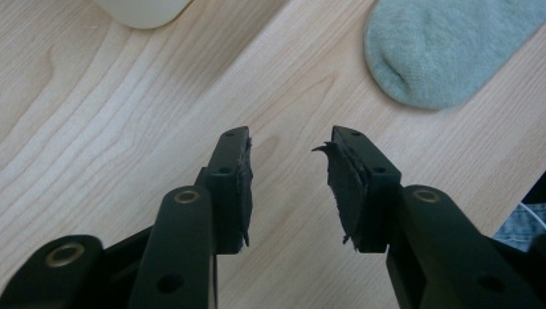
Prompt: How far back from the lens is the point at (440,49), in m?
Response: 0.152

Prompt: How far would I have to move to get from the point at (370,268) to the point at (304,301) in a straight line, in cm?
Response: 4.1

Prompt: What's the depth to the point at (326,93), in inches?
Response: 6.5

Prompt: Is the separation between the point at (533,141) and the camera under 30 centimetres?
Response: Yep.

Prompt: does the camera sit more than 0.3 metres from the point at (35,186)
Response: Nope.

